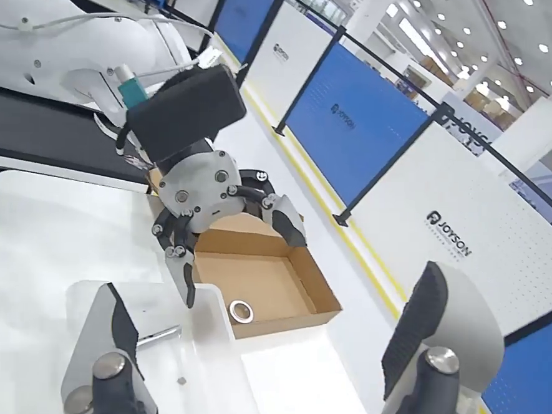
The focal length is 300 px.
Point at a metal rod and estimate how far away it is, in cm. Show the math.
Location: (340, 31)
Edge pixels: (277, 132), (342, 26)
Apparent size = sqrt((342 - 277)^2 + (132 - 26)^2) = 124 px
Physical size ≈ 93.7 cm
Depth = focal length * physical size / apparent size = 300 * 93.7 / 124 = 226.7 cm
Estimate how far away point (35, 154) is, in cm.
76.7
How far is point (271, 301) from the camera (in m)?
0.630
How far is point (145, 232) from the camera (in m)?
0.579
